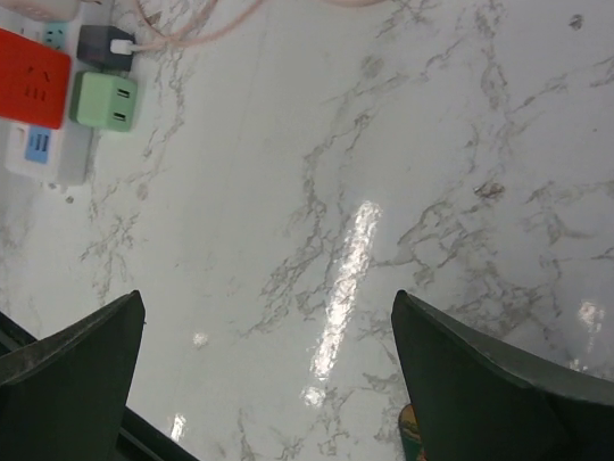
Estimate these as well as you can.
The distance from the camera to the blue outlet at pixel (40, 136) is 36.9 cm.
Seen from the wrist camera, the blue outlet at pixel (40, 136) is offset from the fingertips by 19.1 cm to the left.
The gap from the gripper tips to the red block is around 27.3 cm.
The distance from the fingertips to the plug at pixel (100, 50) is 27.7 cm.
